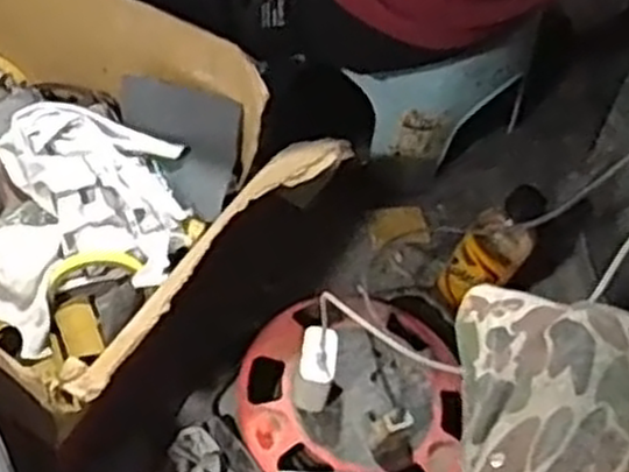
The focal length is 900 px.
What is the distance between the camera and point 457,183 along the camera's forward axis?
1.051 m

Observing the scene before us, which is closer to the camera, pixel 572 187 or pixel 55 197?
pixel 55 197

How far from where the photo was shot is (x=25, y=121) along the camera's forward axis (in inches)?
30.66

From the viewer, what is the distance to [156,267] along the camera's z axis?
2.381 feet

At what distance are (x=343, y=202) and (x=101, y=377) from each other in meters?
0.447

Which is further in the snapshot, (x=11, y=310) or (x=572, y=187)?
(x=572, y=187)

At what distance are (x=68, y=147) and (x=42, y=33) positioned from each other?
0.148 meters

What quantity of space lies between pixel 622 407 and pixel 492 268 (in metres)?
0.416

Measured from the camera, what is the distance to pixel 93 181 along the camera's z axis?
75.6 centimetres

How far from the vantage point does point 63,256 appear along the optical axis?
73.1cm

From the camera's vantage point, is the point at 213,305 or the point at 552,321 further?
the point at 213,305

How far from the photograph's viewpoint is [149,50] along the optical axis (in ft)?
2.602

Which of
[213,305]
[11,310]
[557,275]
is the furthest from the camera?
[557,275]

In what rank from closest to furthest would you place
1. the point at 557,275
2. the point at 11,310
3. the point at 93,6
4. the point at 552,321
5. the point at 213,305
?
the point at 552,321
the point at 11,310
the point at 93,6
the point at 213,305
the point at 557,275

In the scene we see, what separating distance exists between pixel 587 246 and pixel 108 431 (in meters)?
0.541

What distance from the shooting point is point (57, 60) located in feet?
2.840

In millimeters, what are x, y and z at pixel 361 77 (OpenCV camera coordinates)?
(47, -161, 921)

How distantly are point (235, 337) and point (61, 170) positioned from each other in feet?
0.830

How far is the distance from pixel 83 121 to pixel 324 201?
0.946 ft

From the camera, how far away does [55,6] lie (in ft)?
2.655

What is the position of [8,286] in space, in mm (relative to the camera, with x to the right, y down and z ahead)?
(-243, 41, 702)

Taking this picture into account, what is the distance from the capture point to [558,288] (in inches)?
40.20

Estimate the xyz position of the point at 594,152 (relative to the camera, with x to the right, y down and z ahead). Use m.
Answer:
(0.326, -0.101, 1.112)
